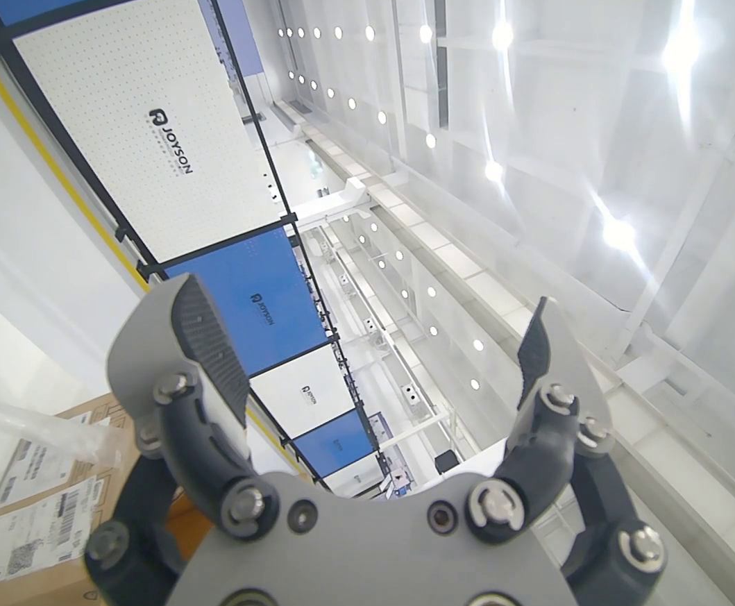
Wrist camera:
The distance between the lens and the point at (595, 193) is 6.2 m.
The range from the camera to the point at (531, 146) is 7.0 m.
The point at (248, 176) and the point at (733, 318) differ in depth, and the closer of them is the point at (248, 176).
The segment joining the point at (690, 76) and the point at (595, 291) has a length of 4.5 m.
Judging by eye, the point at (584, 217) is 6.7 m from the camera.
